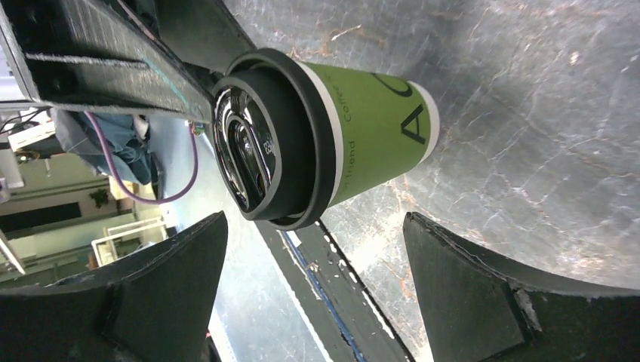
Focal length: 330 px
> Along the approach axis only, how far from the fingertips to the cup at pixel <370, 128>?
Approximately 3.5 cm.
> Check whether the end effector's approach axis comes within 1.9 cm of the cup at pixel <370, 128>. Return a boolean.
False
